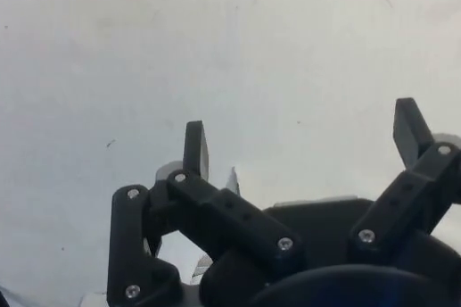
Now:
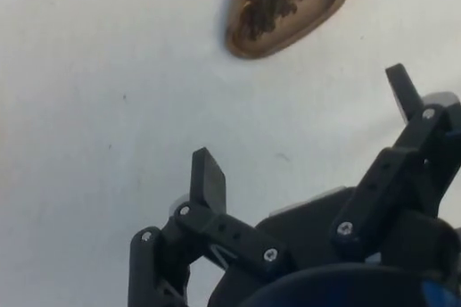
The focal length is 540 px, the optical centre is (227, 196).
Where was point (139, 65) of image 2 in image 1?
out of view
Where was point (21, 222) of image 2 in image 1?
[137, 13]
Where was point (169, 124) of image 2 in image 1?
out of view
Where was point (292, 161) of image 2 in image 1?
[397, 3]
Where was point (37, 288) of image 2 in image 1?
[130, 87]
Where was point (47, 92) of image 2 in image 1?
out of view
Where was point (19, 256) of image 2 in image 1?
[124, 49]
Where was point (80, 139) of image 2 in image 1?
out of view
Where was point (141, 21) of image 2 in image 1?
out of view
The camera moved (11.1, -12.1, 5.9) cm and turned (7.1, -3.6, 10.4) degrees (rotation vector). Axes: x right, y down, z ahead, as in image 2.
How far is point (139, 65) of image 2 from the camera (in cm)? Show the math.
In image 1: out of view, so can't triangulate
Depth ≈ 42.6 cm
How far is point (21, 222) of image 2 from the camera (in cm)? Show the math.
In image 1: (137, 13)
Lens distortion: small
With the camera's turn undone = (137, 13) rotated by (-7.1, 3.6, -10.4) degrees = (149, 101)
Parallax in x = 149 - 21 = 128 px
Pixels from centre = 149 - 227 = -78 px
Depth = (focal length × move right - pixels from centre × move ahead) / parallax = (540 × 11.1 - (-78) × 5.9) / 128 = (5994 - (-460.2)) / 128 = 6454.2 / 128 = 50.4 cm
